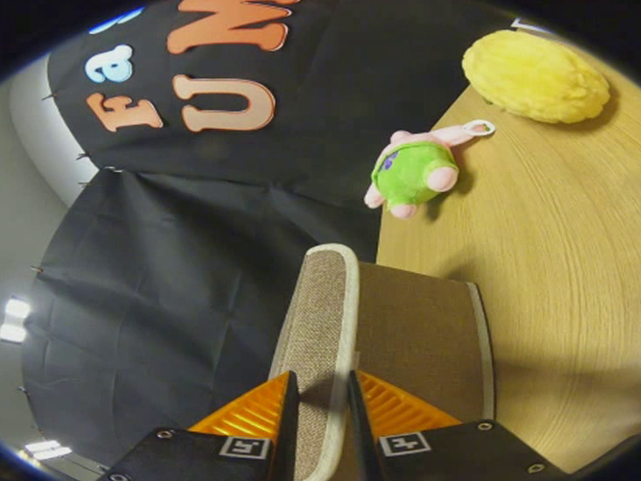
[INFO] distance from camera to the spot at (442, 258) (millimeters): 362
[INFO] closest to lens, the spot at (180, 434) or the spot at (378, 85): spot at (180, 434)
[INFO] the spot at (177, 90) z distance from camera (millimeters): 586
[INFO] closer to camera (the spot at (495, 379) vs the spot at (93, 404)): spot at (495, 379)
